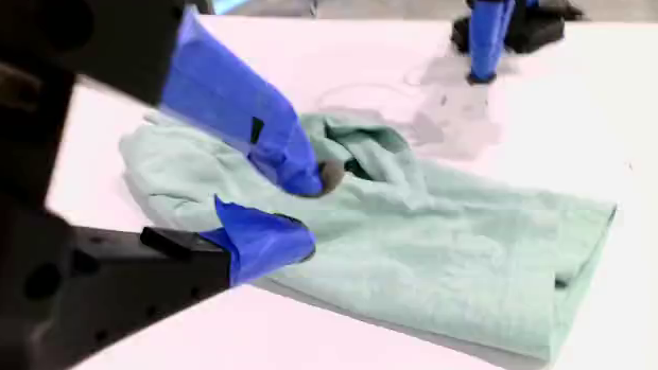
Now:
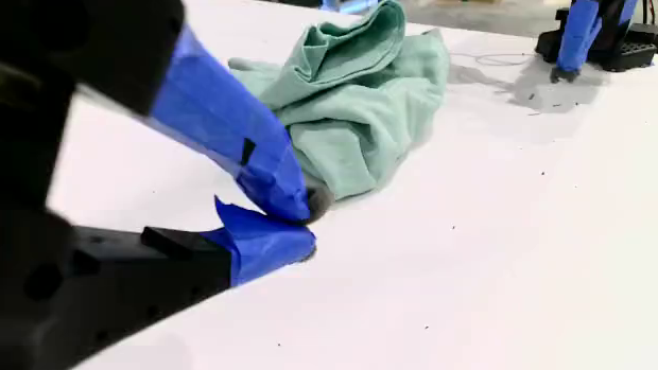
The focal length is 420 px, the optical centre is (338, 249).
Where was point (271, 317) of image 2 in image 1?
out of view
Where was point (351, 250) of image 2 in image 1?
[279, 338]
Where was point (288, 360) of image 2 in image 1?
out of view
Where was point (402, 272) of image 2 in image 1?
[324, 356]
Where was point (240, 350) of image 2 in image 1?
out of view
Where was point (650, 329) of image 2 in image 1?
out of view
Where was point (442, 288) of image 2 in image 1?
[359, 368]
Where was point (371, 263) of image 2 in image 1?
[297, 349]
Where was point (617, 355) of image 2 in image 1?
out of view
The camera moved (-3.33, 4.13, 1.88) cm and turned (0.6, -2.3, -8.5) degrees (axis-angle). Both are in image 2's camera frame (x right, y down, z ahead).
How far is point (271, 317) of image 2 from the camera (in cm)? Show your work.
Same point in image 1: out of view, so can't triangulate
Depth ≈ 16.2 cm
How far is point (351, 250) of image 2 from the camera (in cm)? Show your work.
Same point in image 1: (279, 338)
Lens distortion: small
Corrected for the turn = (279, 338) rotated by (-0.6, 2.3, 8.5) degrees = (283, 334)
Shift in y = 334 − 250 = 84 px
Pixels from centre = 334 − 249 = 85 px
Depth = (focal length × move down − pixels from centre × move ahead) / shift = (420 × 4.13 − 85 × 1.88) / 84 = (1734.6 − 159.8) / 84 = 1574.8 / 84 = 18.7 cm
